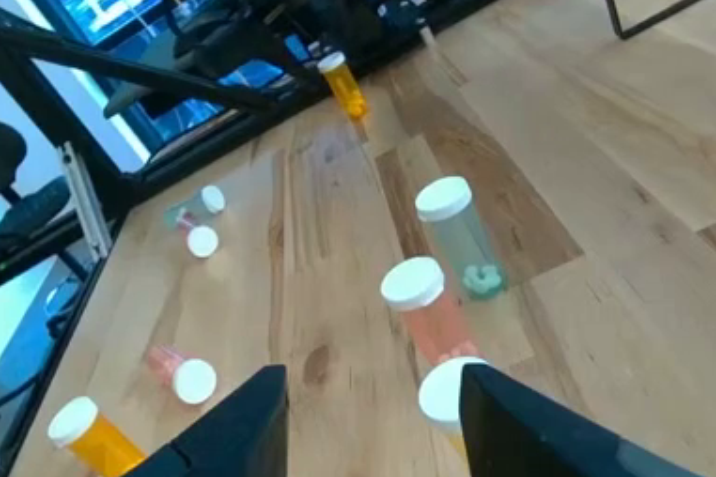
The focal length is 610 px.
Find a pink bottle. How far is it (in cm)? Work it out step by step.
Location: (416, 293)
Endpoints: (407, 323), (455, 301)
Size in pixels = √((455 − 407)² + (323 − 301)²) = 53 px
Real size ≈ 2.1 cm
Distance = focal length × real size ÷ size in pixels = 610 × 2.1 ÷ 53 = 24.2 cm
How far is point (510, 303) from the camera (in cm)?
30.1
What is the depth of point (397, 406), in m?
0.288
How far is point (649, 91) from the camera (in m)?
0.375
